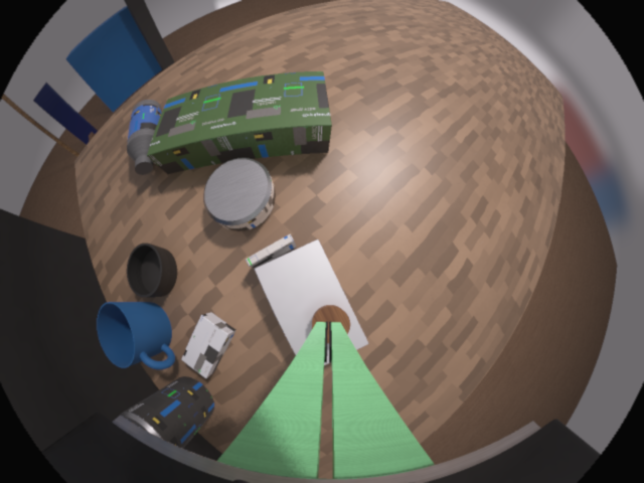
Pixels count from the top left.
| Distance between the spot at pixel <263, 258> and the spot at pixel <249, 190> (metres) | 0.077 m |
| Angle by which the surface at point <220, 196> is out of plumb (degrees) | 90° |
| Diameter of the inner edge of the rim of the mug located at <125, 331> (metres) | 0.073 m |
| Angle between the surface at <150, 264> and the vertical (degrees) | 90° |
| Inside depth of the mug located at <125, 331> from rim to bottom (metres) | 0.074 m |
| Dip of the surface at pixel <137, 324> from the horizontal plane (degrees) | 90° |
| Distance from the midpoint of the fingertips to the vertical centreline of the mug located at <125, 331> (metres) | 0.237 m |
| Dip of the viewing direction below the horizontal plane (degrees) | 79° |
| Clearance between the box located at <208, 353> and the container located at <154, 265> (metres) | 0.064 m |
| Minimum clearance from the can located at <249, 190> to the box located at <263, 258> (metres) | 0.036 m |
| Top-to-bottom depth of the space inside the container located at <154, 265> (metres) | 0.028 m |
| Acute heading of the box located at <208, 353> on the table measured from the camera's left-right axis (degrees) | 61° |
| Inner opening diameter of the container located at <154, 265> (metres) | 0.062 m |
